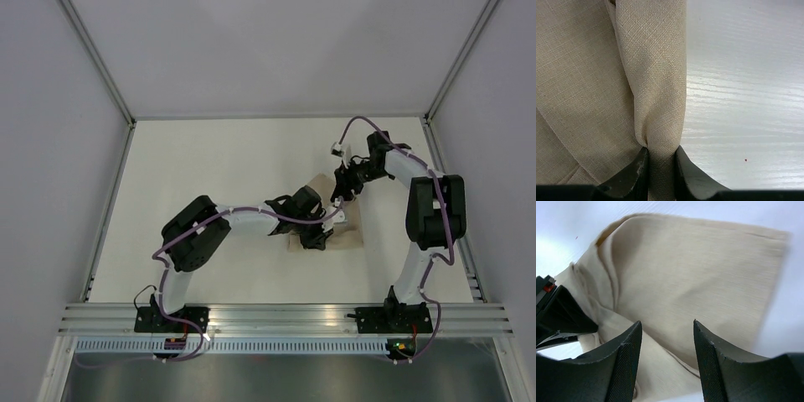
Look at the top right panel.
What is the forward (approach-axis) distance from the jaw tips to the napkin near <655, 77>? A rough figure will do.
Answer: ~3 cm.
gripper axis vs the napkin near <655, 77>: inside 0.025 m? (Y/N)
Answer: N.
